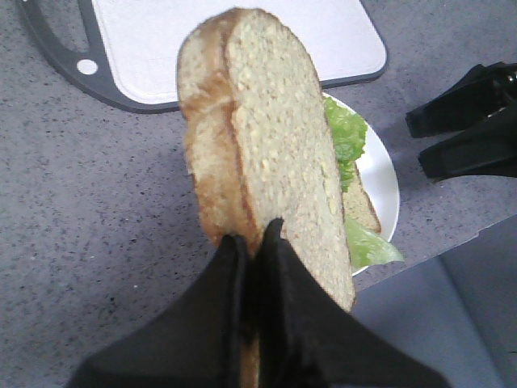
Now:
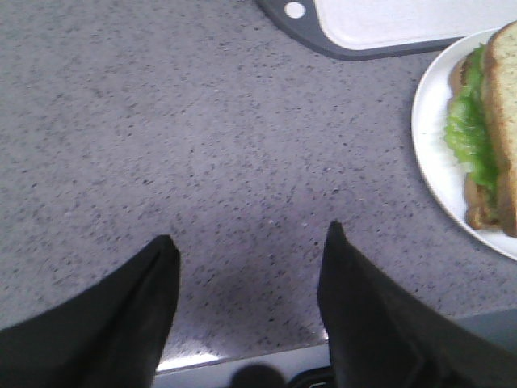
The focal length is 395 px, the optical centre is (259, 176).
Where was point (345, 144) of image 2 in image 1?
[142, 193]
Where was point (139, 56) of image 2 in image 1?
out of view
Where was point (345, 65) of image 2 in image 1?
[141, 117]
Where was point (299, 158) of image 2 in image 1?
[94, 211]
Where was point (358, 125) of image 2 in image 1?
[155, 175]
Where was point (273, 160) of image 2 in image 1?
[64, 217]
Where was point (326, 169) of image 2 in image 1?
[123, 220]
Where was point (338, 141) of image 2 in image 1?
[135, 190]
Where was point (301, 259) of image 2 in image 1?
[96, 317]
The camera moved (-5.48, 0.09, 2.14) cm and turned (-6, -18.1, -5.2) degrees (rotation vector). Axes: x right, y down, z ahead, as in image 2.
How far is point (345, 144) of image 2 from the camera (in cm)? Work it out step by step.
Match in image 1: (142, 193)
Lens distortion: small
With the camera's turn undone = (142, 193) rotated by (6, 18.1, 5.2) degrees = (271, 147)
Shift in x = 271 - 345 = -74 px
Pixels from centre = 271 - 259 = 12 px
Depth = (focal length · move right - pixels from centre · move ahead) / shift = (395 · (-5.48) - 12 · 2.14) / (-74) = (-2164.6 - 25.68) / (-74) = -2190.28 / (-74) = 29.6 cm
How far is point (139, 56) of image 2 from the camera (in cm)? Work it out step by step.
Match in image 1: out of view, so can't triangulate
Estimated depth ≈ 31.9 cm
